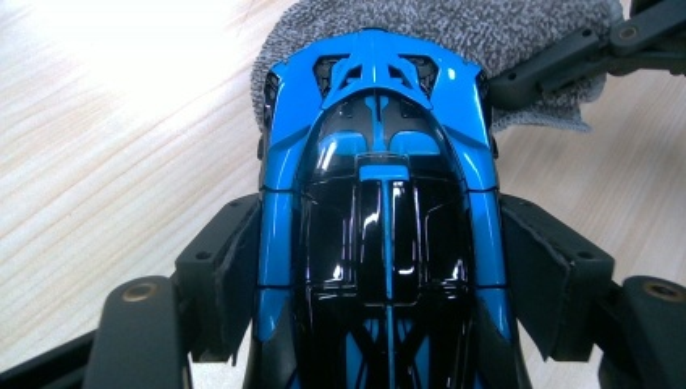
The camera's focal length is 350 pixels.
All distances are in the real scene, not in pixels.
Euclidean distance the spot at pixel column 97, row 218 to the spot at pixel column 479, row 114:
18.1cm
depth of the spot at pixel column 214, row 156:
19.3cm
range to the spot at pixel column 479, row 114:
8.8cm
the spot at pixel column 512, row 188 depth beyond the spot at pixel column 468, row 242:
11.8cm
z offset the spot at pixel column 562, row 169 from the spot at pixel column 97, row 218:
3.3cm
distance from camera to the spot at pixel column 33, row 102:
19.9cm
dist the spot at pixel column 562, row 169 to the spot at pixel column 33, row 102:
30.8cm
